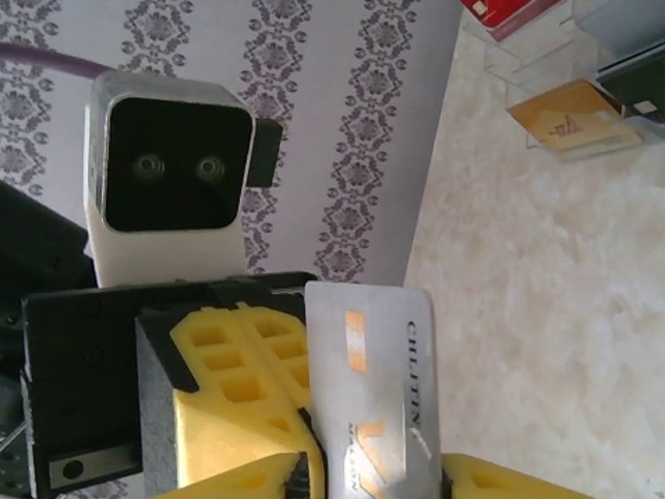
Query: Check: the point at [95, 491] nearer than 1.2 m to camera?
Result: Yes.
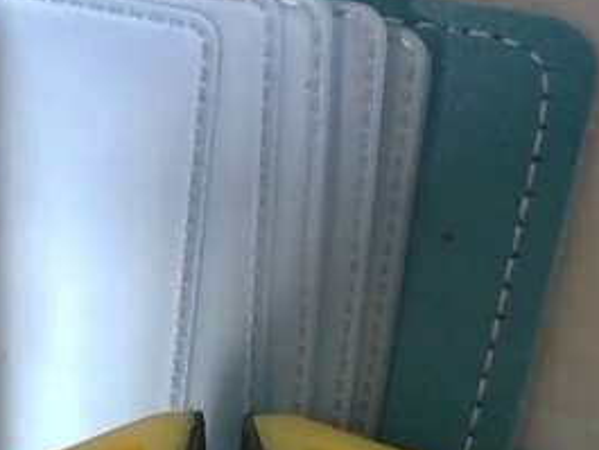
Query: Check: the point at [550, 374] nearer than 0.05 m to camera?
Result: No.
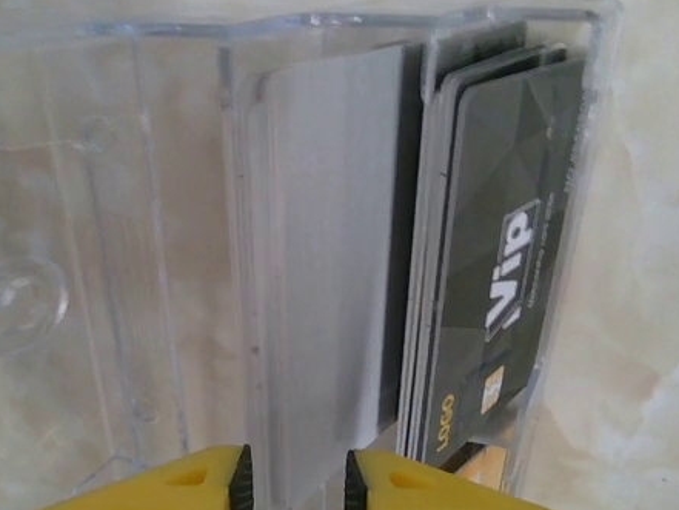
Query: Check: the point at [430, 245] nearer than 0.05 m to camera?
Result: No.
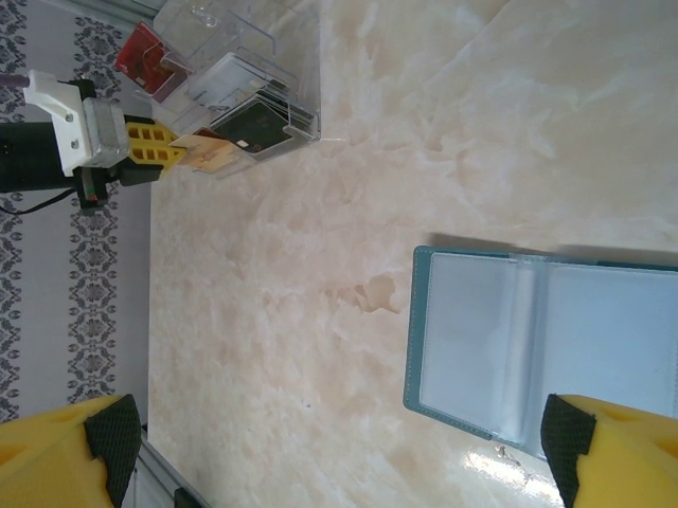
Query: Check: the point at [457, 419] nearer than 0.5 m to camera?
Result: Yes.
